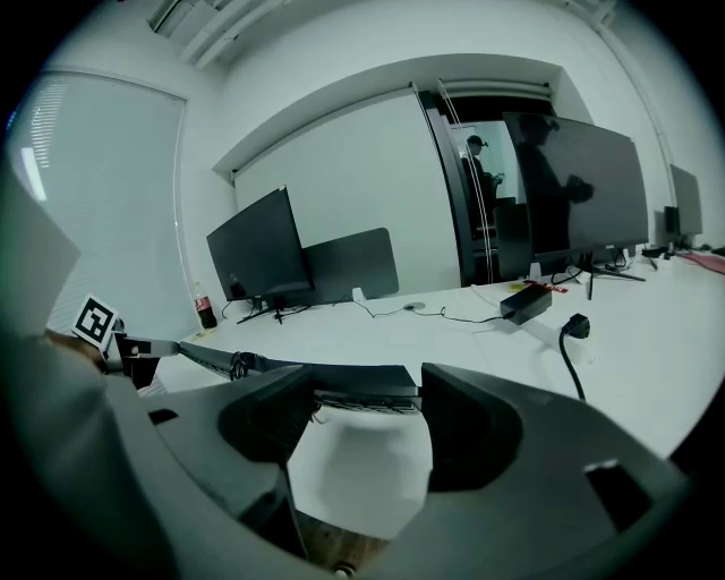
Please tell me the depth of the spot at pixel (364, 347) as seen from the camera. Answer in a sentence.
That's 34.7 cm.

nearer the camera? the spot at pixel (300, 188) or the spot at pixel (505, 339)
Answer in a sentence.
The nearer one is the spot at pixel (505, 339).

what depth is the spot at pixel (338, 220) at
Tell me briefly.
Estimated at 80.9 cm.

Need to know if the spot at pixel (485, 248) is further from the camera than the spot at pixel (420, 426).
Yes

